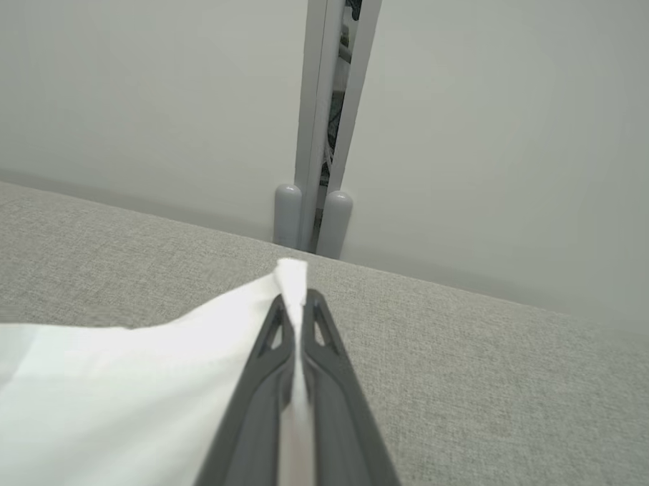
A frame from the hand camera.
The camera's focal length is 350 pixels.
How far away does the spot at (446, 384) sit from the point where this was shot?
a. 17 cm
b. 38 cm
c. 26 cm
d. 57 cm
a
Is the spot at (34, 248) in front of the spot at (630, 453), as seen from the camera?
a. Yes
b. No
b
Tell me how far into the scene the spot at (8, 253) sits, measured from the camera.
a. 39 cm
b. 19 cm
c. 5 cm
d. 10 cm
b
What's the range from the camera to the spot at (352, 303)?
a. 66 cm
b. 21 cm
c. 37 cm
b
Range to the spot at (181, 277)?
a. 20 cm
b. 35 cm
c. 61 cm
a
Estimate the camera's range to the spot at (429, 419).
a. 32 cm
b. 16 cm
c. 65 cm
b
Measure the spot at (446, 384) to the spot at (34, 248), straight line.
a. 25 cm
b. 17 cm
a
